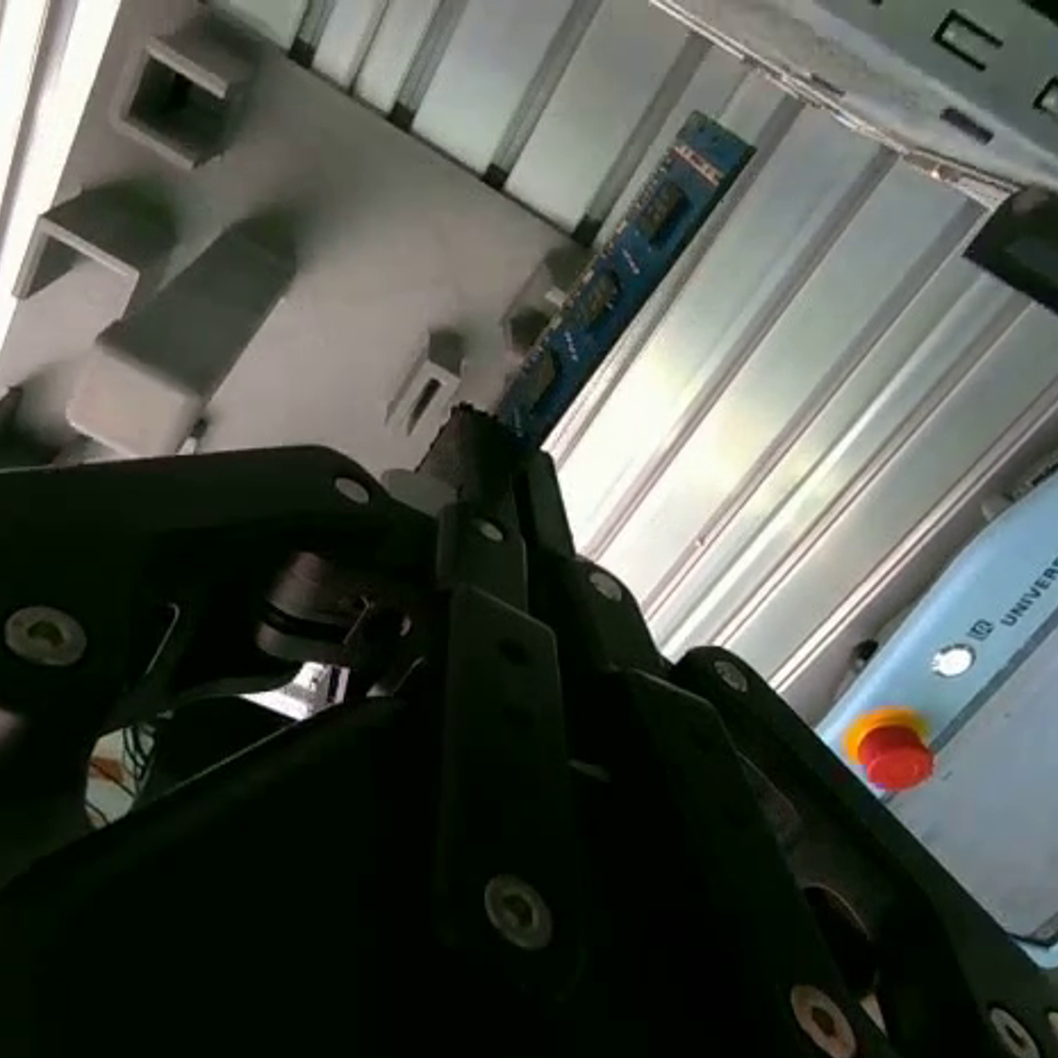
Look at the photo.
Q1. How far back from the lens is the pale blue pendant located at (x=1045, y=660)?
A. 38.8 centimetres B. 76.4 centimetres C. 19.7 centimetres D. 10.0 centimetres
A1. A

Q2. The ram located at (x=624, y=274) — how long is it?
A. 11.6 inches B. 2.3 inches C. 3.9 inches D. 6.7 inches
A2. B

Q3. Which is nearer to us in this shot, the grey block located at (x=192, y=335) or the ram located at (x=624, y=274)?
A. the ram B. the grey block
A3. A

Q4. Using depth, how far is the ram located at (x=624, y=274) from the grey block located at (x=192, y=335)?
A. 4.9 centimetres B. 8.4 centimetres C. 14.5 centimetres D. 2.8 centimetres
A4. C

